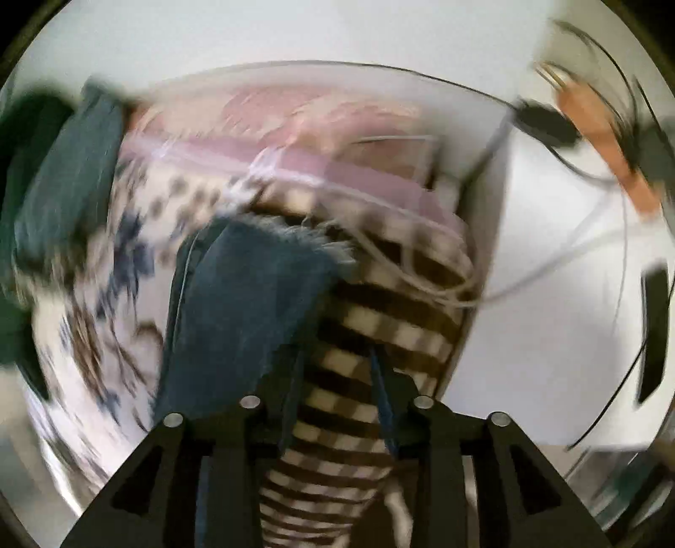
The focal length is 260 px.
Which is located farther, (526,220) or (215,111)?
(215,111)

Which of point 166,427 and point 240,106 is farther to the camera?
point 240,106

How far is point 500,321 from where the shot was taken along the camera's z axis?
18.6cm

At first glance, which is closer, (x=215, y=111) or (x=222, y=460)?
(x=222, y=460)

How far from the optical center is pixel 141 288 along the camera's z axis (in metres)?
0.265

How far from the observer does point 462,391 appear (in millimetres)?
192

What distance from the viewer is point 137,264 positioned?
0.263 meters

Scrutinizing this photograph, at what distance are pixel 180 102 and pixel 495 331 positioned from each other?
1.681 feet

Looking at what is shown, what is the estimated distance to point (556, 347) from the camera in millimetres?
171

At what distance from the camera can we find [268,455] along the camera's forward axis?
63 mm

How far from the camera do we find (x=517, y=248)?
180 mm

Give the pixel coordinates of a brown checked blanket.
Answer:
(380, 337)

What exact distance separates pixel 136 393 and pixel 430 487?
0.409 metres

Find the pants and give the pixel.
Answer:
[249,295]

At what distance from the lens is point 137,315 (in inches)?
10.61

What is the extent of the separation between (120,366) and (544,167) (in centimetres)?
59.8

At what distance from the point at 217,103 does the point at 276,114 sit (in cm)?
10.9

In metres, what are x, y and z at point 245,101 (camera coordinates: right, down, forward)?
(-0.115, -0.235, 0.254)

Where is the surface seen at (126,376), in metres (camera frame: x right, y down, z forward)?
(-0.318, 0.137, 0.281)
